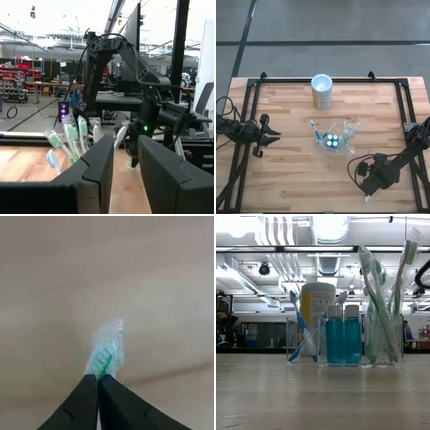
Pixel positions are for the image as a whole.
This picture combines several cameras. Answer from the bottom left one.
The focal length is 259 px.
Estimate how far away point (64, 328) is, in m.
0.12
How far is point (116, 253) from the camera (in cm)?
11.5
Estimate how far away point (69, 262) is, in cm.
11.5
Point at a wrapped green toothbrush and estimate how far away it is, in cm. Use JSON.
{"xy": [104, 350], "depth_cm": 12.0}
